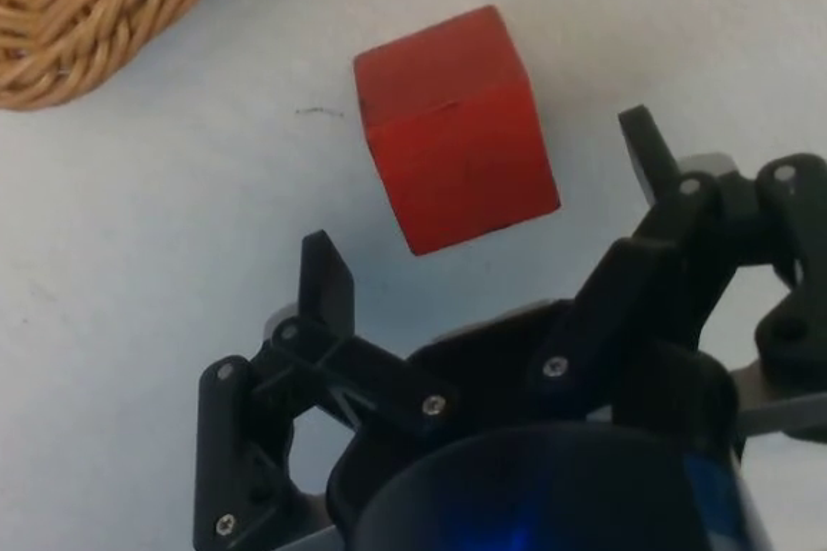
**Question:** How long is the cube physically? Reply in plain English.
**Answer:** Tip to tip, the cube measures about 0.067 m.

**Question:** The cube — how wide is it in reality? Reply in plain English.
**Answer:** Edge to edge, the cube spans 0.047 m.

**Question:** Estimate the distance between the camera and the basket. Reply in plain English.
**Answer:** The range from the camera to the basket is 0.214 m.

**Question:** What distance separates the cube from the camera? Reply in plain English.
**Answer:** From the lens, the cube is about 0.246 m away.

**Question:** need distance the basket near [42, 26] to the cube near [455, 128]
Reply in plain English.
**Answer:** The basket and the cube sit about 0.110 m from each other.

